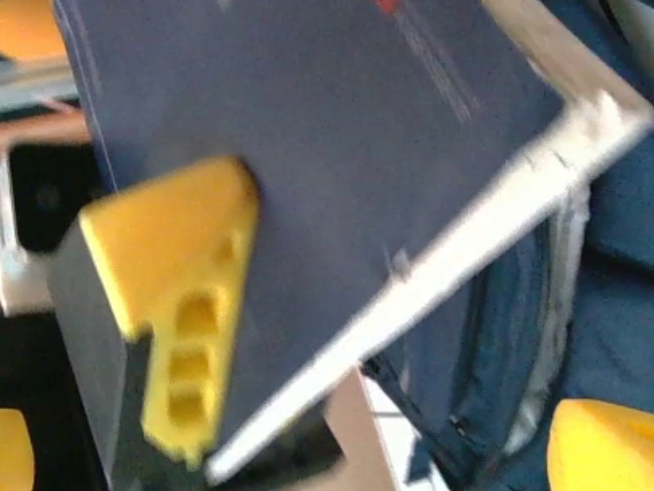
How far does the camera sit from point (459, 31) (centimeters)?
Estimated at 8.3 centimeters.
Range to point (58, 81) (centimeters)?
Roughly 79.7 centimeters from the viewpoint.
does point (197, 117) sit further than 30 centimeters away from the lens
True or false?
false
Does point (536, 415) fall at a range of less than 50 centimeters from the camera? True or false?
true
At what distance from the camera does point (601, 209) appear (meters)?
Estimated at 0.269 meters.
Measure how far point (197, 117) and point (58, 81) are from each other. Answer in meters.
Roughly 0.749 meters.
